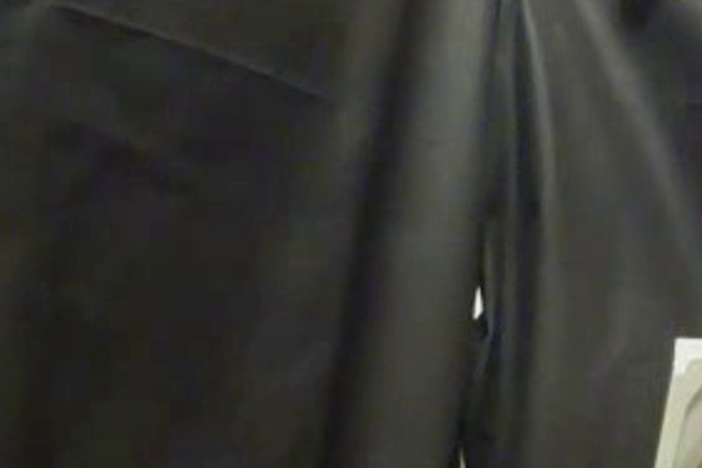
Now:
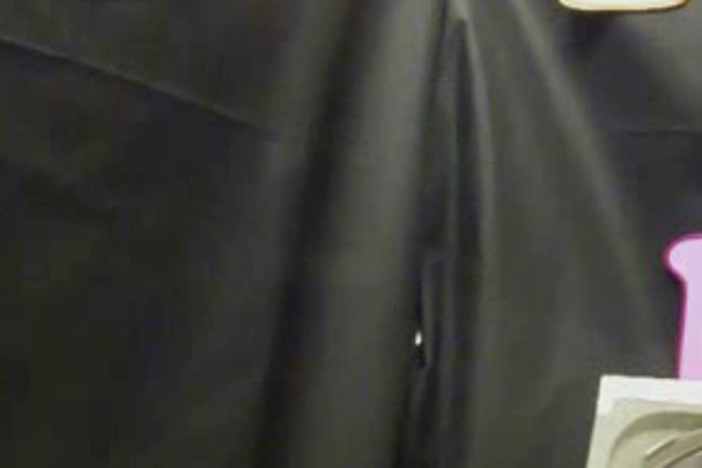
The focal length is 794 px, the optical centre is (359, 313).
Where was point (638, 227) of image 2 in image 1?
[696, 198]
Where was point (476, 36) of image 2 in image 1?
[532, 11]
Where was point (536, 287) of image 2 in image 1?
[597, 257]
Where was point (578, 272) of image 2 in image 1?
[638, 242]
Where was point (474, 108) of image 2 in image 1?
[532, 81]
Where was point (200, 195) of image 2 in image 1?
[273, 167]
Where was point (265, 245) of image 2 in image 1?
[335, 216]
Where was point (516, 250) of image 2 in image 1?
[576, 222]
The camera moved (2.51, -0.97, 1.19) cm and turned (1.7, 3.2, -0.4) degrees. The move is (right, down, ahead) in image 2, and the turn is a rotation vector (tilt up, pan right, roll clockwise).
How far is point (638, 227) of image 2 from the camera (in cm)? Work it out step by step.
Match in image 1: (696, 198)
Lens distortion: too large to triangulate
Depth by eye ≈ 93.3 cm
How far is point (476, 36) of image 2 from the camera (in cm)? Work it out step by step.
Match in image 1: (532, 11)
Lens distortion: too large to triangulate
Depth by eye ≈ 105.6 cm
